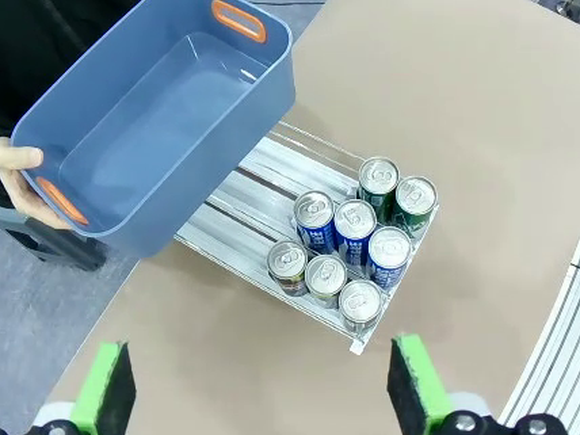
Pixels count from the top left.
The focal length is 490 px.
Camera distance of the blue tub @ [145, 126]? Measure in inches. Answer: 21.6in
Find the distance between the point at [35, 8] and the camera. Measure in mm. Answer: 530mm
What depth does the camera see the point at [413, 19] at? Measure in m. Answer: 0.850m
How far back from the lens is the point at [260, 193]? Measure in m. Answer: 0.769m
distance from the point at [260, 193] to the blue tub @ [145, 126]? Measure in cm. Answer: 26.1cm
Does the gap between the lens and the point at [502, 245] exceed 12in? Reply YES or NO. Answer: YES
